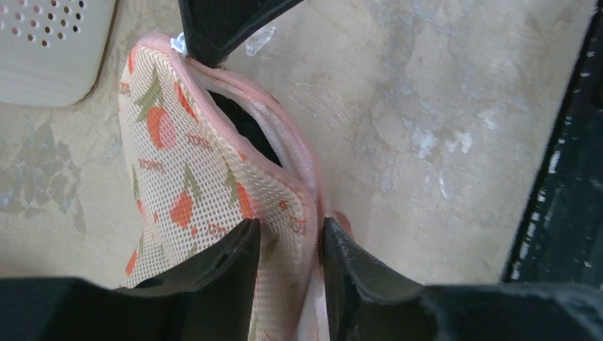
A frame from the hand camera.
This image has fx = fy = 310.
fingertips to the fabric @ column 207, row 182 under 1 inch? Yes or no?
no

